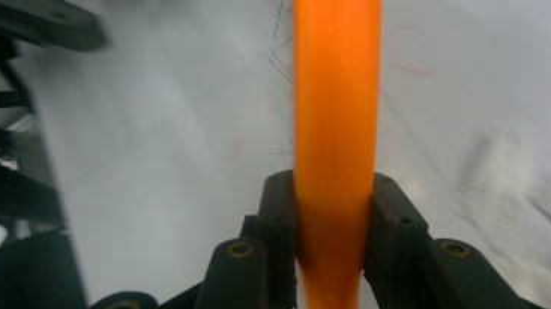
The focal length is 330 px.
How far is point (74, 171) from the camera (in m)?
0.203
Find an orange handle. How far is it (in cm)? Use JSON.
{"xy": [337, 24], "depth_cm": 7.8}
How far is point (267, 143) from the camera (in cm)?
17.3
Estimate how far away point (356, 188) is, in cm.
8.7
